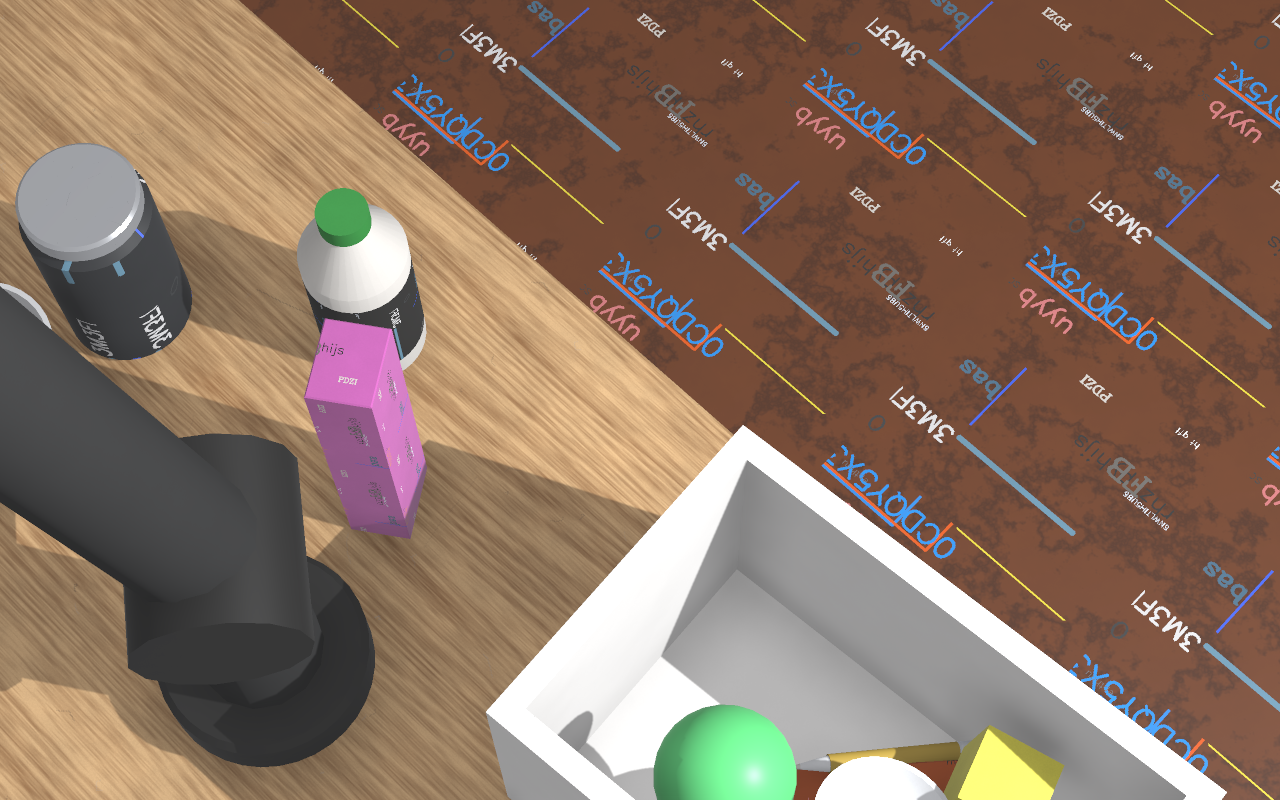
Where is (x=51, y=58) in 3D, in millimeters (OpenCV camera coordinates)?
(-383, -222, 1443)

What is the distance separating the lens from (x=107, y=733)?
49.55 inches

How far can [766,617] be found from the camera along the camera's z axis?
1.280 metres

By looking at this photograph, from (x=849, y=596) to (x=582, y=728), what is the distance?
0.166 metres

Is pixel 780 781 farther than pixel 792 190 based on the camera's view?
No

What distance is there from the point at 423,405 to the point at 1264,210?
118.8 centimetres

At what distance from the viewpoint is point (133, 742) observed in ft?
4.122

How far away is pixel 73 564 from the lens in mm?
1300

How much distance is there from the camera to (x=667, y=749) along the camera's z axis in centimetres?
111.6

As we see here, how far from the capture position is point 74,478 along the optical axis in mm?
923

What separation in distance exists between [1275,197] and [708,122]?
0.579m

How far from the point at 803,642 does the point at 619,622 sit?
0.176 metres

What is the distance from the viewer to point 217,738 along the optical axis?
4.005 feet

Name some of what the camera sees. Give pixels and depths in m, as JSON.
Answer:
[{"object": "box", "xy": [367, 427], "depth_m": 1.155}, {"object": "jar", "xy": [103, 250], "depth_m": 1.232}]

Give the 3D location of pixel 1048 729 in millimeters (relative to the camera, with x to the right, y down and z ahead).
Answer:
(208, 168, 1131)

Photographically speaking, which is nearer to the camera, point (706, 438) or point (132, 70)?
point (706, 438)

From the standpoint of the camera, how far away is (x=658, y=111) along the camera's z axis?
228.6 cm

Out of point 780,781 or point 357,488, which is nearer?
point 780,781
